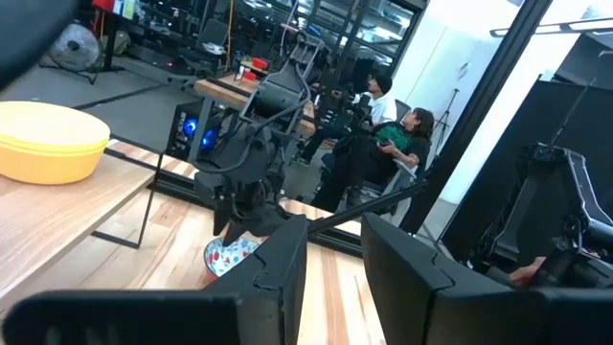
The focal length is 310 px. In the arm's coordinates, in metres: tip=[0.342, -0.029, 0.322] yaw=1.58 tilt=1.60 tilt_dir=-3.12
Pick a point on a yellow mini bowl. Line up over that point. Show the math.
Yellow mini bowl: pixel (54, 138)
Going straight down, the gripper lands: below the image
Error right in the image ≈ -0.266 m
Error up in the image ≈ 0.227 m
Image right, in the arm's axes = (cos(yaw), sin(yaw)) = (cos(1.58), sin(1.58)) = (-0.009, 1.000)
Image up, in the arm's axes = (-sin(yaw), cos(yaw)) = (-1.000, -0.009)
Move = error right × image right + error up × image up = -0.266 × (-0.009, 1.000) + 0.227 × (-1.000, -0.009) = (-0.225, -0.268) m
Target = tip + move = (0.342, -0.029) + (-0.225, -0.268) = (0.117, -0.297) m
Distance to move = √((-0.225)² + (-0.268)²) = 0.350 m
Lined up before moving (within 0.02 m)? 0.350 ≥ 0.02, so no
